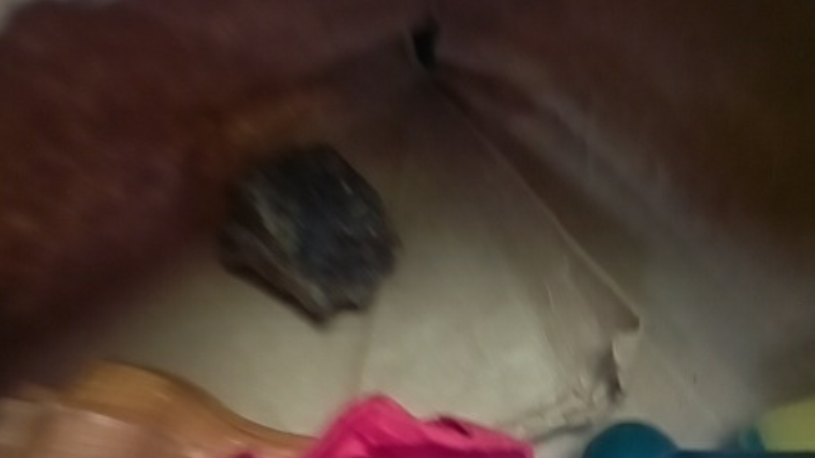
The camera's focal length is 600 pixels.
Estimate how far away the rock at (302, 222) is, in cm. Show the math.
Physical span ~ 3.8 cm
Edges: (236, 181), (388, 276)
Span in the image = sqrt((388 - 236)**2 + (276 - 181)**2) = 179 px
Depth = focal length * physical span / span in the image = 600 * 3.8 / 179 = 12.7 cm
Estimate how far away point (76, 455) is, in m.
0.103
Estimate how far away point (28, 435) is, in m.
0.105
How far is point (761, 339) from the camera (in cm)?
12.4
